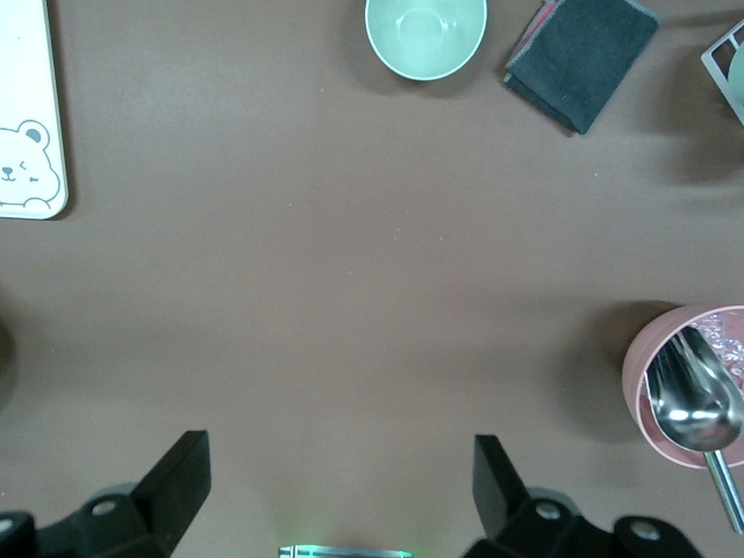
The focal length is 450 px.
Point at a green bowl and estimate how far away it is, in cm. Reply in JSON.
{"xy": [424, 36], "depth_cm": 47.9}
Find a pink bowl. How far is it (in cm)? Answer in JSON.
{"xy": [637, 378], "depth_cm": 50.7}
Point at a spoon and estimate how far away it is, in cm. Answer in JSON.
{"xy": [695, 406], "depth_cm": 51.2}
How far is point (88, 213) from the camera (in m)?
0.533
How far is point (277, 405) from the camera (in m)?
0.591
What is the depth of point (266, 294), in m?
0.556
